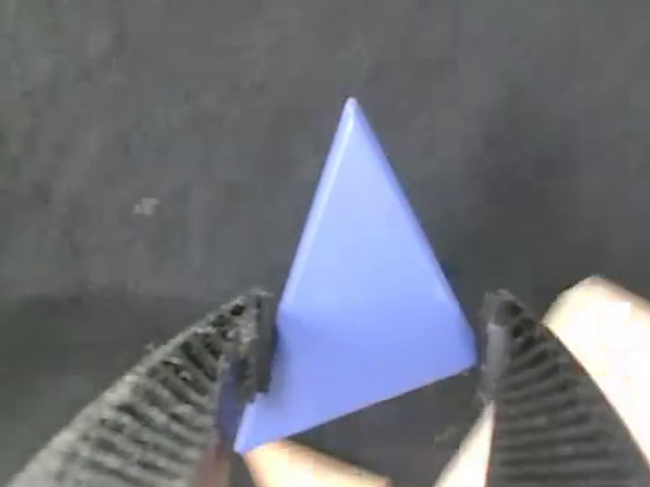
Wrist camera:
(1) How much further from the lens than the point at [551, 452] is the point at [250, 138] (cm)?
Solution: 8.0cm
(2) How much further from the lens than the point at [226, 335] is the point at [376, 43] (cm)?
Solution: 4.8cm
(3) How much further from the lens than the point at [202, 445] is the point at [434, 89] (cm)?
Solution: 7.1cm
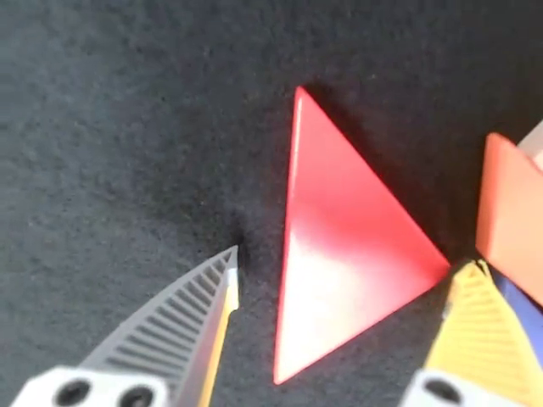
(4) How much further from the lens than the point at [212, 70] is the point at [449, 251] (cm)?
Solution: 2.0cm
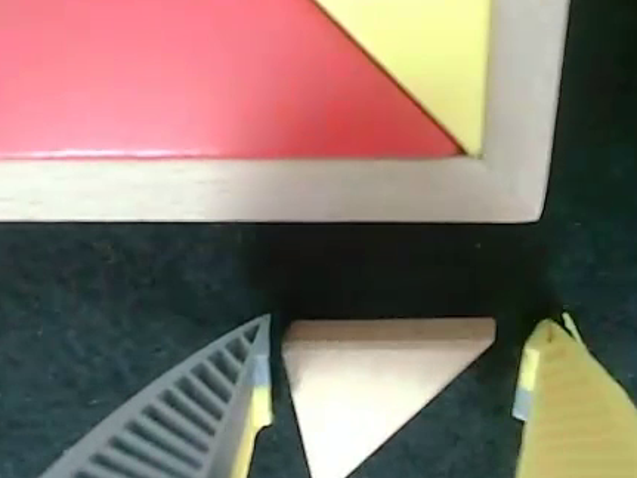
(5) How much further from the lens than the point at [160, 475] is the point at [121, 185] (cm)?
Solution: 2.0cm
